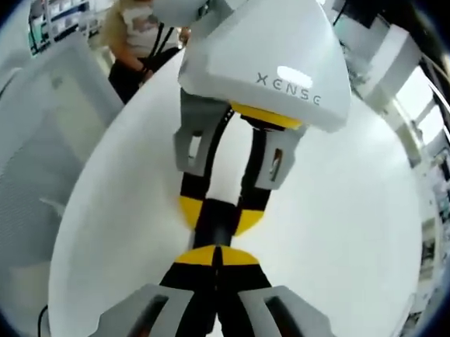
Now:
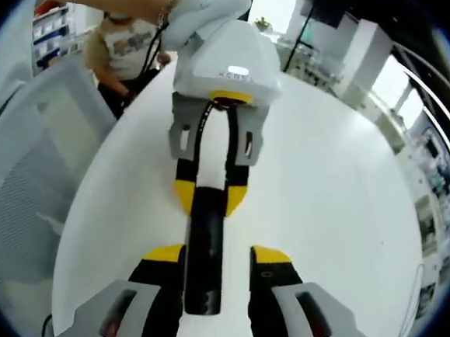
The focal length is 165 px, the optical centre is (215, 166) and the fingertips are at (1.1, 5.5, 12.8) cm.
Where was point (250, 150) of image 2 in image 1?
[276, 170]
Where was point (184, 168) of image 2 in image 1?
[189, 187]
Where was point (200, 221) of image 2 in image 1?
[206, 236]
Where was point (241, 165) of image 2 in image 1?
[262, 187]
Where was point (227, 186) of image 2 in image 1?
[241, 206]
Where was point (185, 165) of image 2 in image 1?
[192, 180]
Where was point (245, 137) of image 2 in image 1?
[273, 155]
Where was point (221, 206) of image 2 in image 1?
[230, 224]
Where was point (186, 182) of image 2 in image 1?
[192, 199]
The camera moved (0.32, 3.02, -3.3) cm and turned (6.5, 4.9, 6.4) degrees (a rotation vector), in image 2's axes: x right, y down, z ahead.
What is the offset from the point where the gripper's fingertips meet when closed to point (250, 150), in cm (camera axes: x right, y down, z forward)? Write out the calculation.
Same point in image 1: (276, 170)
Lens distortion: small
Without the rotation = (276, 170) rotated by (-6.5, -4.9, -6.4) degrees = (262, 183)
Disparity in y = 183 − 150 = 33 px
Pixels from centre = 183 − 166 = 17 px
Depth = (focal length × move down − pixels from centre × move ahead) ÷ disparity = (165 × 3.02 − 17 × (-3.3)) ÷ 33 = (498.3 − (-56.1)) ÷ 33 = 554.4 ÷ 33 = 16.8 cm
Right of the camera = (x − centre x) × depth ÷ focal length = (250 − 215) × 16.8 ÷ 165 = 3.6 cm
Down from the camera = (y − centre y) × depth ÷ focal length = (150 − 166) × 16.8 ÷ 165 = -1.6 cm
Offset = (right, down, depth) − fingertips = (3.6, -1.6, 16.8) − (1.1, 5.5, 12.8) = (2.5, -7.1, 4.0) cm
Between the fingers? no
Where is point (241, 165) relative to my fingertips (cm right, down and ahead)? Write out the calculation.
Same point in image 1: (262, 187)
Lens distortion: small
Without the rotation = (262, 187) rotated by (-6.5, -4.9, -6.4) degrees = (251, 201)
Disparity in y = 201 − 165 = 36 px
Pixels from centre = 201 − 166 = 35 px
Depth = (focal length × move down − pixels from centre × move ahead) ÷ disparity = (165 × 3.02 − 35 × (-3.3)) ÷ 36 = (498.3 − (-115.5)) ÷ 36 = 613.8 ÷ 36 = 17.0 cm
Right of the camera = (x − centre x) × depth ÷ focal length = (241 − 215) × 17.0 ÷ 165 = 2.7 cm
Down from the camera = (y − centre y) × depth ÷ focal length = (165 − 166) × 17.0 ÷ 165 = -0.1 cm
Offset = (right, down, depth) − fingertips = (2.7, -0.1, 17.0) − (1.1, 5.5, 12.8) = (1.6, -5.6, 4.2) cm
Between the fingers? no
